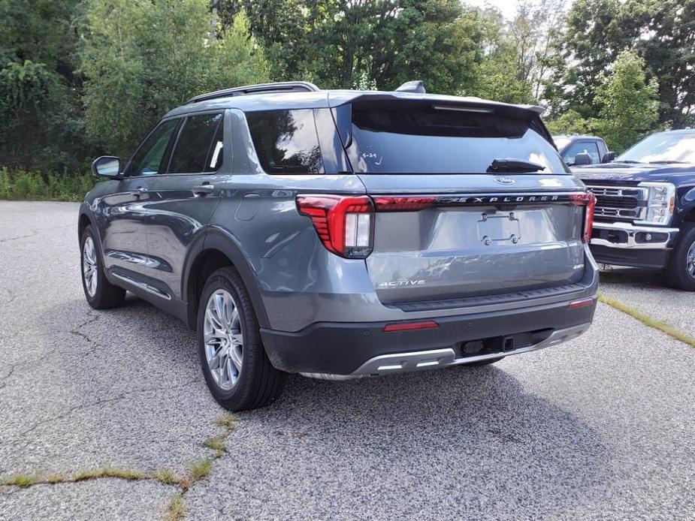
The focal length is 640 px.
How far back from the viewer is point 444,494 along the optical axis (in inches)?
112

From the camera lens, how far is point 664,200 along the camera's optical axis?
753cm

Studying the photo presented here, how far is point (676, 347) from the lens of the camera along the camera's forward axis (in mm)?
5312

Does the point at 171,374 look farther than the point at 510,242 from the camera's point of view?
Yes

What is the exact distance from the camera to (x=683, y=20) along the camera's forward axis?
35594mm

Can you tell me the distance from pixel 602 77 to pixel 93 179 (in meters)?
22.9

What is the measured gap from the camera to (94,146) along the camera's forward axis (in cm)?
2594

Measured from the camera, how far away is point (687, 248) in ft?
25.0

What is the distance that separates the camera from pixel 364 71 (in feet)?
113

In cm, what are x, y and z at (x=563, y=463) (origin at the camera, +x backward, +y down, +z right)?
(-318, 101, 108)

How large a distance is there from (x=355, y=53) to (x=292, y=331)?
32784 millimetres

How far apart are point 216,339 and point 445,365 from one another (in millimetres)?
1451

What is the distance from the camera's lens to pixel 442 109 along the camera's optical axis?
3.52m

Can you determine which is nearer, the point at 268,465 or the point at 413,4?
the point at 268,465

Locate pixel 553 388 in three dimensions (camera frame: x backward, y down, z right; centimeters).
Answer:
(-425, 85, 137)

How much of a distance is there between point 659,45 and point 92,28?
30.4 meters

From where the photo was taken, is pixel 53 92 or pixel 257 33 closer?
pixel 53 92

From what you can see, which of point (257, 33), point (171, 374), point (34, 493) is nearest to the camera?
point (34, 493)

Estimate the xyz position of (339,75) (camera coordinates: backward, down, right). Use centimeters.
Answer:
(-3444, -1000, -41)

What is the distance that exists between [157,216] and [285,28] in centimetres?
3003

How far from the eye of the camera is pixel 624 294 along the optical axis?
7.48 m

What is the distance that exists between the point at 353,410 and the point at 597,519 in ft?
5.03

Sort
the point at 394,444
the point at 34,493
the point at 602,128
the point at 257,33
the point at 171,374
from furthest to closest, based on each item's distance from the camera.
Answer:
the point at 257,33
the point at 602,128
the point at 171,374
the point at 394,444
the point at 34,493
